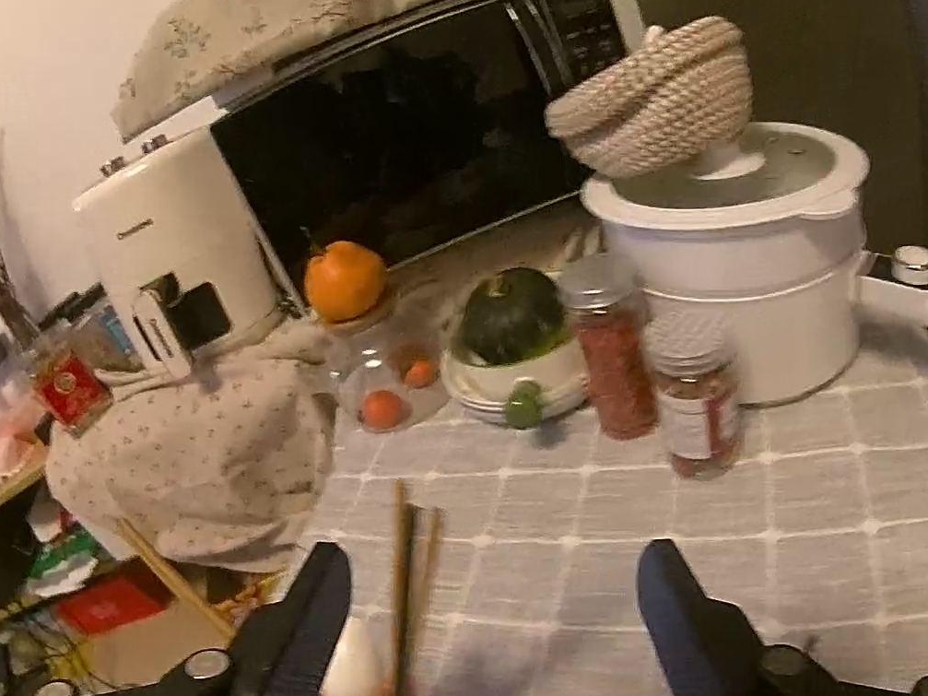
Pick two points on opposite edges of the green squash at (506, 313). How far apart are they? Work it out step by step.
True size ≈ 8.4 cm
Opposite edges: (495, 274), (521, 361)
Size in pixels = √((521 - 495)² + (361 - 274)²) = 91 px
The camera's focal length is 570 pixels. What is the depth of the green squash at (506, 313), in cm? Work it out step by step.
Distance = focal length · true size / size in pixels = 570 · 8.4 / 91 = 52.6 cm
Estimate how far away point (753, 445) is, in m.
0.41
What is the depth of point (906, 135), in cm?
39.4
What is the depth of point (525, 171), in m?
0.58
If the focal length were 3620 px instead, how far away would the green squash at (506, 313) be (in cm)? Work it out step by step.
Distance = focal length · true size / size in pixels = 3620 · 8.4 / 91 = 334.2 cm
